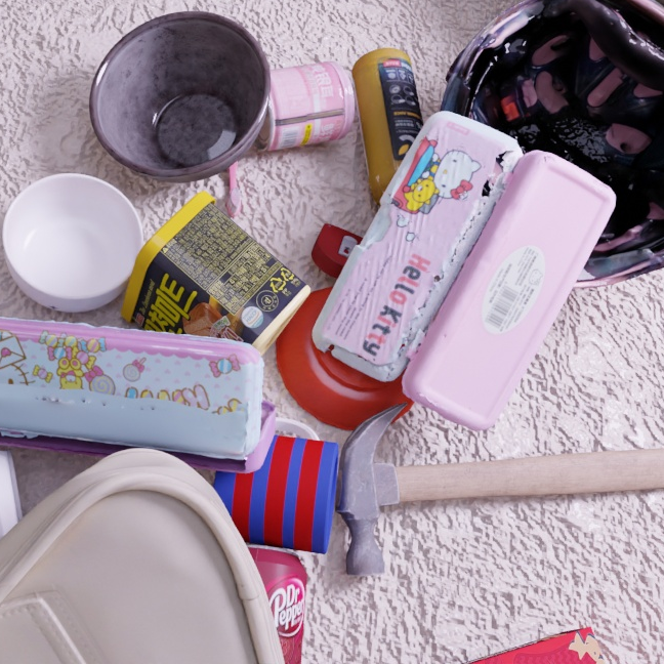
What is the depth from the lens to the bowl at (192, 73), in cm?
75.9
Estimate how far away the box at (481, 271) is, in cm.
67.2
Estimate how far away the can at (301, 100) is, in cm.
79.3
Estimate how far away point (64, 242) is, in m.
0.687
